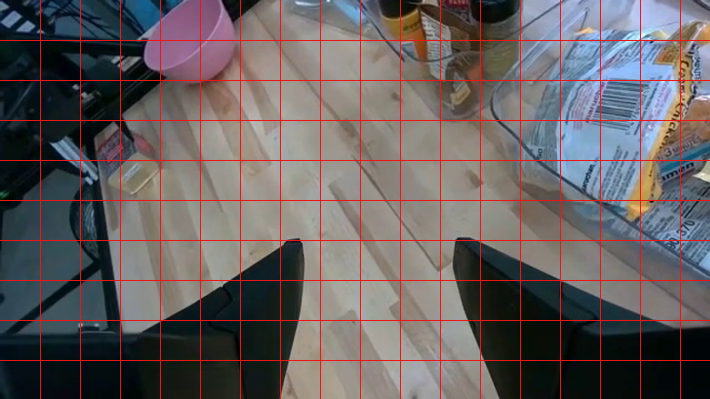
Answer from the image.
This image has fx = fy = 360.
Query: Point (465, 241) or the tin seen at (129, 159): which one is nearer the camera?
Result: point (465, 241)
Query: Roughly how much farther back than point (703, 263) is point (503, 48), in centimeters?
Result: 7.6 cm
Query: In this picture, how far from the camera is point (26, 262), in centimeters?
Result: 204.4 cm
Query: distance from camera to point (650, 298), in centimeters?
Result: 26.6 cm
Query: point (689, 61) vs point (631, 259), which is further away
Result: point (631, 259)
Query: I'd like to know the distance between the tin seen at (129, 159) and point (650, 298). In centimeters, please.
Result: 61.1 cm
